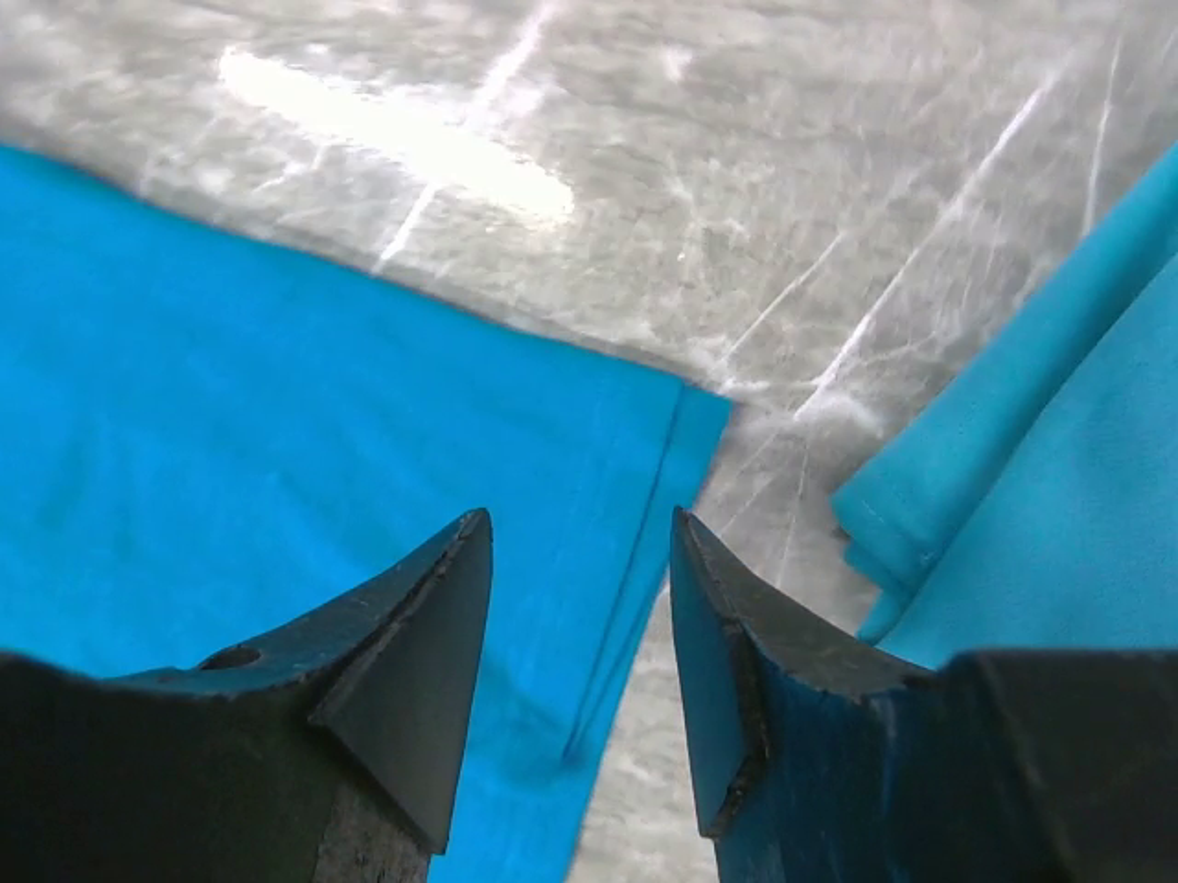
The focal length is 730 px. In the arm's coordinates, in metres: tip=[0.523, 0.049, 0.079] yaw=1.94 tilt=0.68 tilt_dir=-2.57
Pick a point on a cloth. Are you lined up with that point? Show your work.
Cloth: at (243, 422)
Spot straight below the gripper: (621, 460)
Gap right in the picture: about -0.117 m
Gap up in the picture: about 0.008 m
Picture right, in the arm's axes = (cos(yaw), sin(yaw)) = (cos(1.94), sin(1.94)) = (-0.361, 0.933)
Picture up, in the arm's axes = (-sin(yaw), cos(yaw)) = (-0.933, -0.361)
Move = gap right * picture right + gap up * picture up = -0.117 * (-0.361, 0.933) + 0.008 * (-0.933, -0.361) = (0.035, -0.112) m
Goal = tip + move = (0.523, 0.049) + (0.035, -0.112) = (0.558, -0.063) m
Length of the move = sqrt(0.035^2 + (-0.112)^2) = 0.117 m
Lined up (within 0.02 m)? 0.117 >= 0.02, so no
